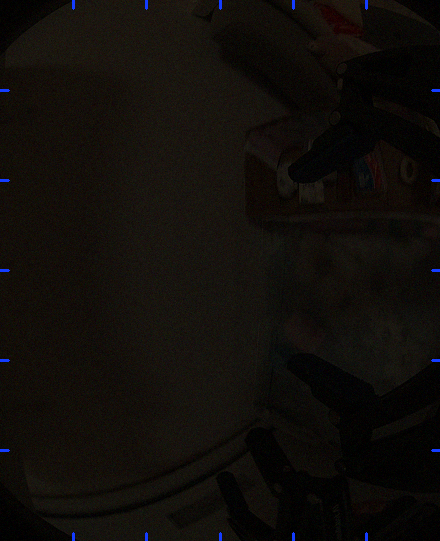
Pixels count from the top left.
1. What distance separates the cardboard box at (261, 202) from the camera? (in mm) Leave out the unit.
391
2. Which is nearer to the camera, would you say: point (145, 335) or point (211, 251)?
point (145, 335)
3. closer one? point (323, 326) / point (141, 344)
point (141, 344)
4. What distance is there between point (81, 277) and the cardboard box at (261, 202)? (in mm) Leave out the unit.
339
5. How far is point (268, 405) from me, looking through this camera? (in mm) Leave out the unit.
484
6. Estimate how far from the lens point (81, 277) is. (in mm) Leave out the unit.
232
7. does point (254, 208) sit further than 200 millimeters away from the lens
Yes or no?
yes
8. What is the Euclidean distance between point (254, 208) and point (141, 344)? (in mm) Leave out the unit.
316
